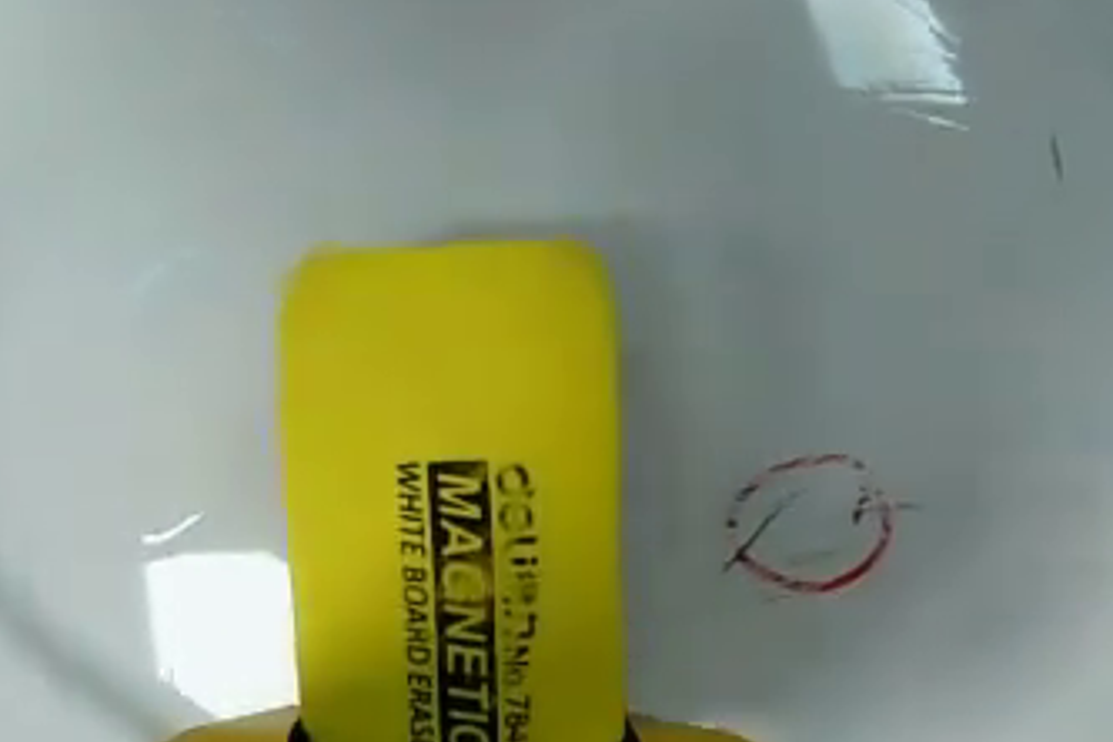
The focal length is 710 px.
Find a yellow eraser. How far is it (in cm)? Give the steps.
Pixel: (442, 369)
Edge pixels: (295, 592), (619, 579)
Size in the image = sqrt((619 - 295)^2 + (592 - 579)^2) = 324 px
True size: about 4.3 cm
Distance = focal length * true size / size in the image = 710 * 4.3 / 324 = 9.4 cm
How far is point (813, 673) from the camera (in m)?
0.124
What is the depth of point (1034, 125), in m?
0.122
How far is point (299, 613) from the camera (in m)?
0.089
